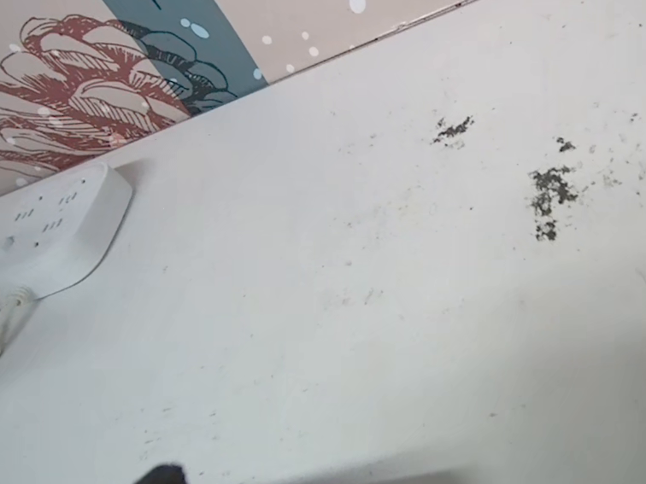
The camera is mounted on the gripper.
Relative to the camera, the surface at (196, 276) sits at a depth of 410 millimeters.
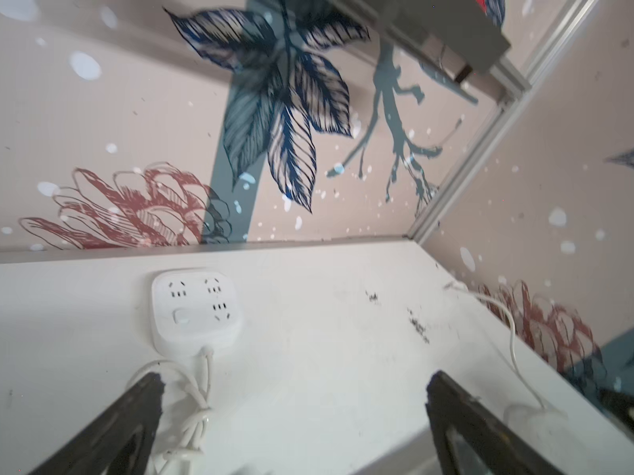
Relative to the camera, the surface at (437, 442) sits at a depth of 93 millimeters.
